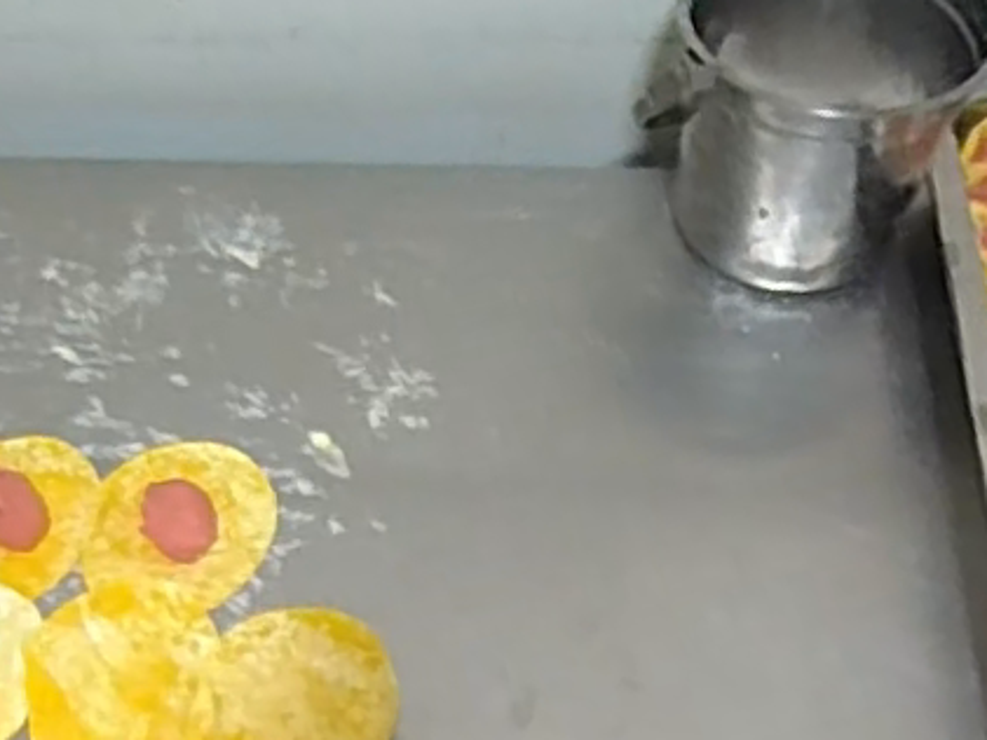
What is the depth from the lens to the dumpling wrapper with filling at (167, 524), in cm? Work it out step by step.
Edges: (87, 540), (274, 538)
True size across the view ≈ 8.3 cm
Size in pixels = √((274 - 87)² + (540 - 538)²) = 187 px
Focal length ≈ 1340 px
Depth = focal length × true size / size in pixels = 1340 × 8.3 / 187 = 59.5 cm
